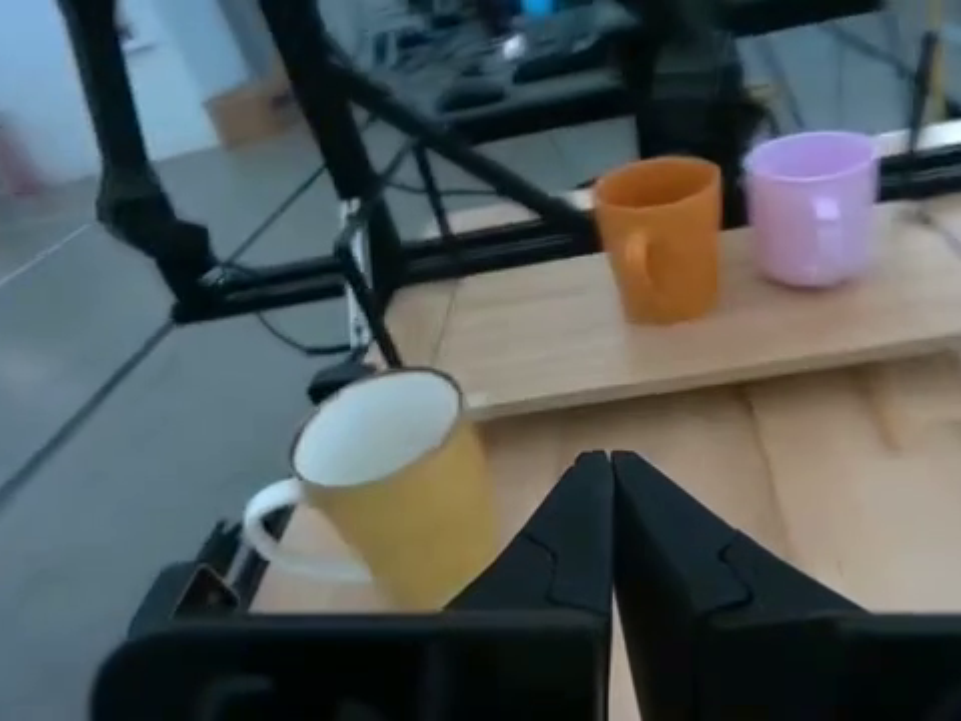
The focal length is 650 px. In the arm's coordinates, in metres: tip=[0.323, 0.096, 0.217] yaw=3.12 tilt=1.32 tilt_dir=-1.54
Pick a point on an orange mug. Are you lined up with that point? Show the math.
Orange mug: at (677, 233)
Going straight down, the gripper lands: below the image
Gap right in the image ≈ 0.048 m
Gap up in the image ≈ 0.321 m
Image right, in the arm's axes = (cos(yaw), sin(yaw)) = (cos(3.12), sin(3.12)) = (-1.000, 0.022)
Image up, in the arm's axes = (-sin(yaw), cos(yaw)) = (-0.022, -1.000)
Move = gap right · image right + gap up · image up = 0.048 · (-1.000, 0.022) + 0.321 · (-0.022, -1.000) = (-0.055, -0.320) m
New position = tip + move = (0.323, 0.096) + (-0.055, -0.320) = (0.268, -0.224) m
Distance to move = √((-0.055)² + (-0.320)²) = 0.325 m
Lined up (within 0.02 m)? 0.325 ≥ 0.02, so no
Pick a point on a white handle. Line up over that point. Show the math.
White handle: at (277, 497)
Going straight down, the gripper lands: below the image
Gap right in the image ≈ -0.184 m
Gap up in the image ≈ 0.154 m
Image right, in the arm's axes = (cos(yaw), sin(yaw)) = (cos(3.12), sin(3.12)) = (-1.000, 0.022)
Image up, in the arm's axes = (-sin(yaw), cos(yaw)) = (-0.022, -1.000)
Move = gap right · image right + gap up · image up = -0.184 · (-1.000, 0.022) + 0.154 · (-0.022, -1.000) = (0.181, -0.158) m
New position = tip + move = (0.323, 0.096) + (0.181, -0.158) = (0.504, -0.062) m
Distance to move = √(0.181² + (-0.158)²) = 0.240 m
Lined up to begin with (within 0.02 m)? 0.240 ≥ 0.02, so no
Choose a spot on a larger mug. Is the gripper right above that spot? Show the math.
Larger mug: at (433, 521)
Going straight down, the gripper lands: below the image
Gap right in the image ≈ -0.108 m
Gap up in the image ≈ 0.148 m
Image right, in the arm's axes = (cos(yaw), sin(yaw)) = (cos(3.12), sin(3.12)) = (-1.000, 0.022)
Image up, in the arm's axes = (-sin(yaw), cos(yaw)) = (-0.022, -1.000)
Move = gap right · image right + gap up · image up = -0.108 · (-1.000, 0.022) + 0.148 · (-0.022, -1.000) = (0.105, -0.150) m
New position = tip + move = (0.323, 0.096) + (0.105, -0.150) = (0.428, -0.054) m
Distance to move = √(0.105² + (-0.150)²) = 0.183 m
Lined up (within 0.02 m)? 0.183 ≥ 0.02, so no
